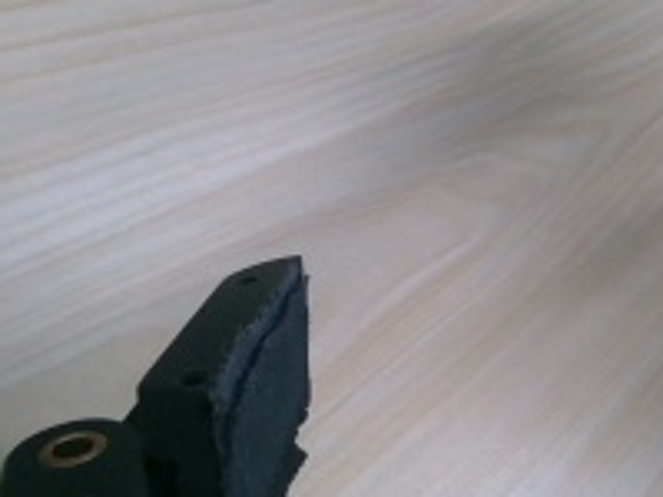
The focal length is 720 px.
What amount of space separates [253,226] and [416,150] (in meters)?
0.081

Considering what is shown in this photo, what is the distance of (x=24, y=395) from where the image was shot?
20.1 centimetres

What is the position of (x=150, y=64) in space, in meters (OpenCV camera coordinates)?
(-0.060, -0.063, 0.259)

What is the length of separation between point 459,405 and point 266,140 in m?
0.117

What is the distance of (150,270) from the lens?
22.8 cm

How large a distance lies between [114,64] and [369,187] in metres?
0.096

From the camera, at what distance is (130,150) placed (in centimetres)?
24.2

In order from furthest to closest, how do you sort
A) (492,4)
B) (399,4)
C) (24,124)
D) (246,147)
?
(492,4) → (399,4) → (246,147) → (24,124)

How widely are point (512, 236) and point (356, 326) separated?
87 mm

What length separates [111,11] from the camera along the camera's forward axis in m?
0.261

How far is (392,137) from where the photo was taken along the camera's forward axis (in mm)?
290

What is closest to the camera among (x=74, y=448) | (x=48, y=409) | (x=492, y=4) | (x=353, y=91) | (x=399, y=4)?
(x=74, y=448)

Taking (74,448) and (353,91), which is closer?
(74,448)

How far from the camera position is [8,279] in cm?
21.1

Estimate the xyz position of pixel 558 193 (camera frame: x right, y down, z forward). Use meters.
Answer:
(0.104, -0.025, 0.318)

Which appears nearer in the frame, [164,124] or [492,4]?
[164,124]

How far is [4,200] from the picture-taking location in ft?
0.724

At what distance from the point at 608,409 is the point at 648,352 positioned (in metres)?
0.040

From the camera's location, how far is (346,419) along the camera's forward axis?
0.232 metres

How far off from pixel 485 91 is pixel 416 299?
0.387 ft

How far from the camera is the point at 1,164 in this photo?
0.225 m

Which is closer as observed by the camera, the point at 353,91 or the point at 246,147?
the point at 246,147

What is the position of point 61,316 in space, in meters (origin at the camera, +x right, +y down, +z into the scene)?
(-0.073, 0.019, 0.213)
